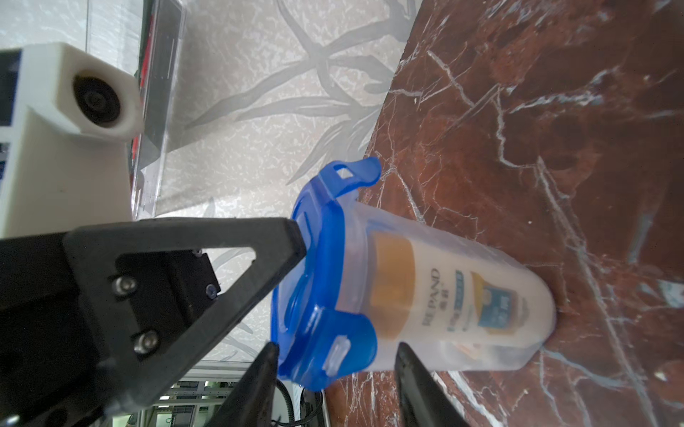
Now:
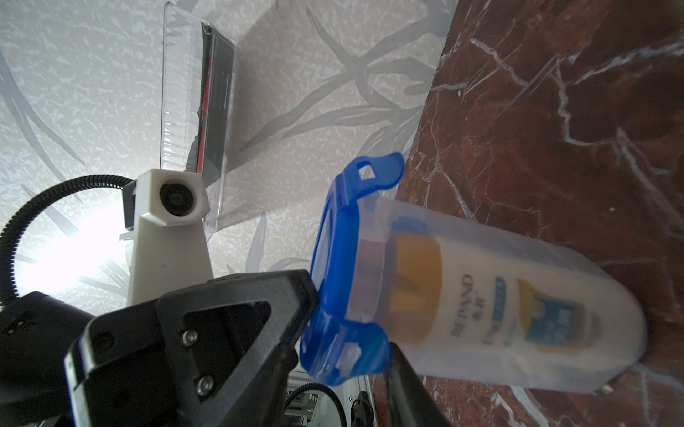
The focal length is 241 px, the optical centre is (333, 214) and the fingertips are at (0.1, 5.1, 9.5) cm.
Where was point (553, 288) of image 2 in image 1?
[496, 279]
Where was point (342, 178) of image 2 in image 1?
[318, 176]
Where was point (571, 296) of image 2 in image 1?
[508, 285]
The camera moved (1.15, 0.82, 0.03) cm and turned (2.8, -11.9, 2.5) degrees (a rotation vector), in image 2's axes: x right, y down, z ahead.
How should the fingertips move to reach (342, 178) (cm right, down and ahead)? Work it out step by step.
Same point in image 1: (318, 176)
Lens distortion: small
Without the rotation = (318, 176) rotated by (-2.8, 11.9, -2.5) degrees = (367, 187)
Shift in x = 367 - 342 = 25 px
Pixels from centre = 367 - 333 = 34 px
Depth = (focal length × move right - pixels from centre × move ahead) / shift = (241 × 1.15 - 34 × 0.03) / 25 = (277.15 - 1.02) / 25 = 276.13 / 25 = 11.0 cm
Right of the camera = (x - centre x) × depth / focal length = (342 - 333) × 11.0 / 241 = 0.4 cm
Down from the camera = (y - centre y) × depth / focal length = (178 - 214) × 11.0 / 241 = -1.6 cm
Offset = (right, down, depth) - fingertips = (0.4, -1.6, 11.0) - (0.1, 5.1, 9.5) = (0.3, -6.7, 1.5) cm
Between the fingers? no
